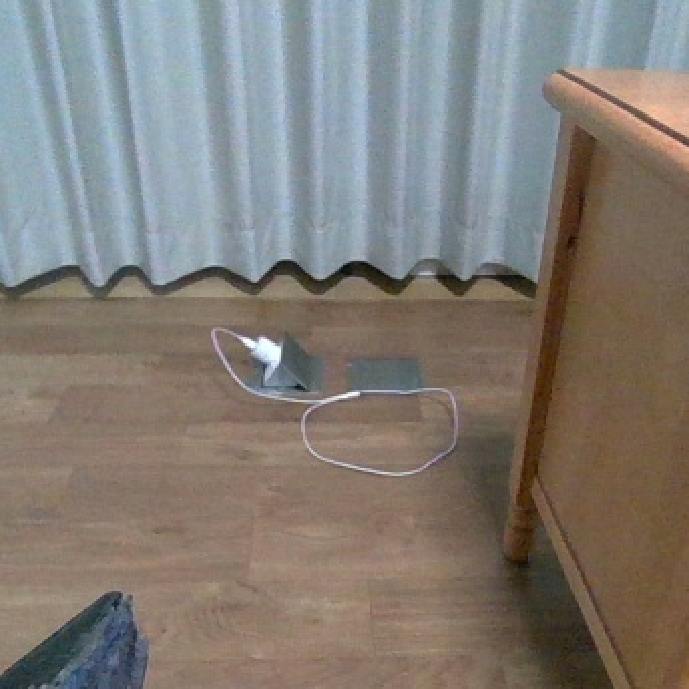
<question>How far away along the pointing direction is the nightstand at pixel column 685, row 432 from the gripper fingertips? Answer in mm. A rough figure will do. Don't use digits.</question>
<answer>Three hundred forty-eight millimetres.</answer>
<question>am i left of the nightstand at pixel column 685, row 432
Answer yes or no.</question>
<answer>Yes.</answer>
